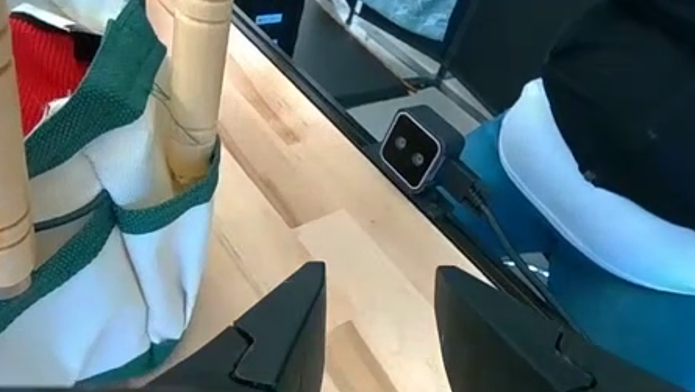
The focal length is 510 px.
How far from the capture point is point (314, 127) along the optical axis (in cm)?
40.3

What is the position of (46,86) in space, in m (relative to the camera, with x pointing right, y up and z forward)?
(-0.116, 0.042, 0.192)

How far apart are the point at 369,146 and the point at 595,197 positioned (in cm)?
35.0

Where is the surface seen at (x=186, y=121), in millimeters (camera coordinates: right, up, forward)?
(-58, 27, 180)

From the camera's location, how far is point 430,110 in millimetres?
361

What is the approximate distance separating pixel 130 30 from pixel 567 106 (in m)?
0.532

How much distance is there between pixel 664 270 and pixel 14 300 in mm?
698

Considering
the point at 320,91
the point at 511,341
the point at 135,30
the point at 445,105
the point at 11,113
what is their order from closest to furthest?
the point at 511,341 → the point at 11,113 → the point at 135,30 → the point at 320,91 → the point at 445,105

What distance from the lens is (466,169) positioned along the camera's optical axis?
13.54 inches

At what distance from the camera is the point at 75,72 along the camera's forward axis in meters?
0.198

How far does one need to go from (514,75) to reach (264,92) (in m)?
1.807

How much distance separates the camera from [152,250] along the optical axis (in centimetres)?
18.0

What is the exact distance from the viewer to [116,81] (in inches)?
6.13

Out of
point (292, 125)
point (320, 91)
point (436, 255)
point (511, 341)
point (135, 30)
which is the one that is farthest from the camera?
point (320, 91)

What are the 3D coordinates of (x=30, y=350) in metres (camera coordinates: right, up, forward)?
(-0.101, -0.049, 0.157)

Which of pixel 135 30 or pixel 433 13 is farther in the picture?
pixel 433 13

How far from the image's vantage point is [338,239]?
12.83 inches

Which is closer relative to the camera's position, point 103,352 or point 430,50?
point 103,352

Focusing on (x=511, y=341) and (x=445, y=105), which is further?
(x=445, y=105)

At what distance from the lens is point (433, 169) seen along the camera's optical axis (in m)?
0.349

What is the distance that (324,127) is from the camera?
40.6 cm

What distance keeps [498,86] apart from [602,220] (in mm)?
1582

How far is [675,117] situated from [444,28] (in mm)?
1787
